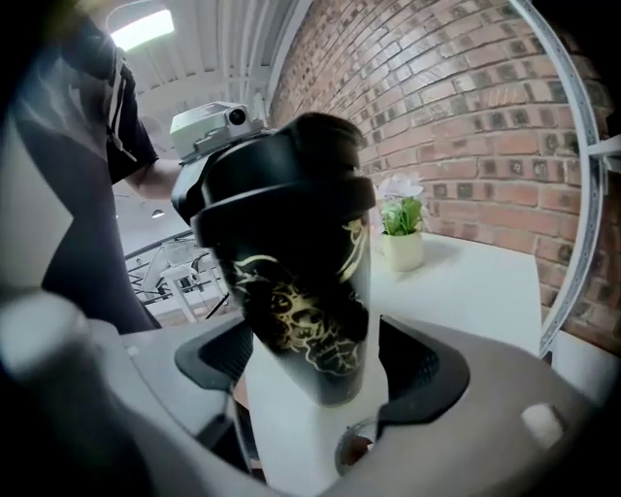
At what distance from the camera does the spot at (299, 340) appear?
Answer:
Roughly 0.060 metres
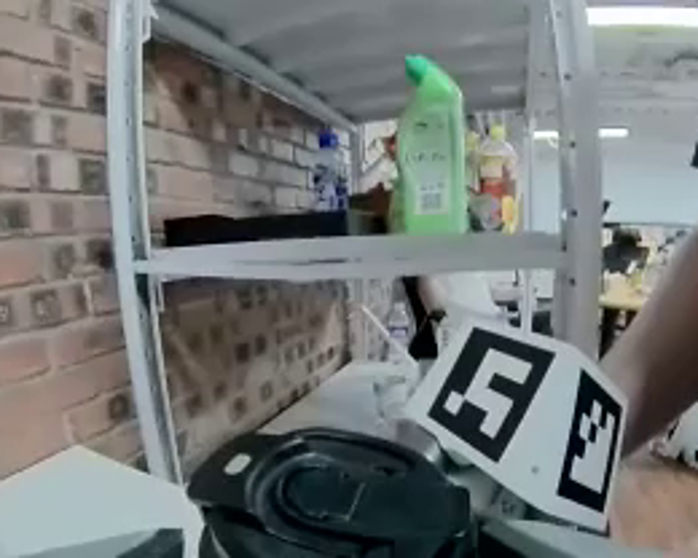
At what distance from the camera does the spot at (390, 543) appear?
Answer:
Roughly 0.090 metres
